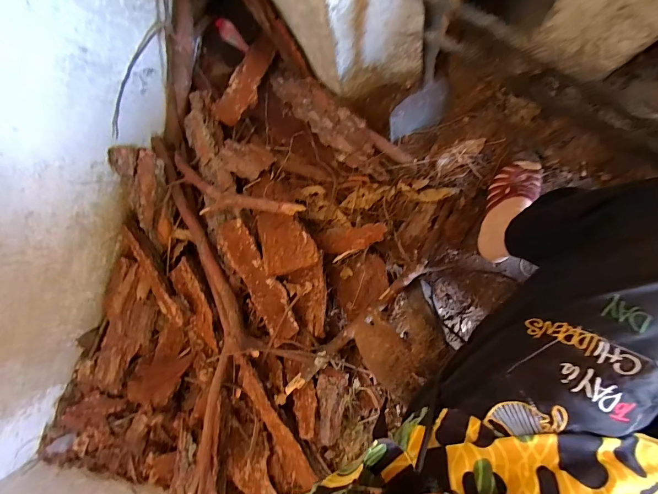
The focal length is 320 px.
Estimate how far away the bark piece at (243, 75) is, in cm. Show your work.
Opposite edges: (271, 43), (222, 123)
True size ~ 19.8 cm
Apparent size = sqrt((271 - 222)**2 + (123 - 43)**2) = 94 px
Depth = focal length * true size / apparent size = 320 * 19.8 / 94 = 67.4 cm
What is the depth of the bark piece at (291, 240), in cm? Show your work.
Opposite edges: (261, 248), (318, 248)
True size ~ 10.9 cm
Apparent size = 318 - 261 = 57 px
Depth = focal length * true size / apparent size = 320 * 10.9 / 57 = 61.2 cm
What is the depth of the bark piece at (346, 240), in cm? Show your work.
Opposite edges: (317, 245), (386, 230)
True size ~ 13.9 cm
Apparent size = sqrt((386 - 317)**2 + (245 - 230)**2) = 71 px
Depth = focal length * true size / apparent size = 320 * 13.9 / 71 = 62.6 cm
